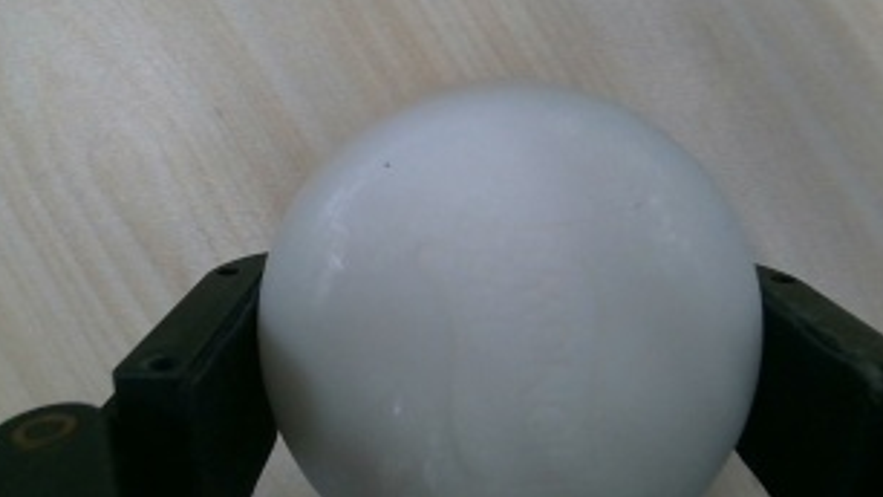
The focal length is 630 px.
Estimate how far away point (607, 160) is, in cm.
7.2
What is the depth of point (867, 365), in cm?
6.7
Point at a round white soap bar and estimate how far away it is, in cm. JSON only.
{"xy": [512, 310], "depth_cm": 7.0}
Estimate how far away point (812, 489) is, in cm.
7.4
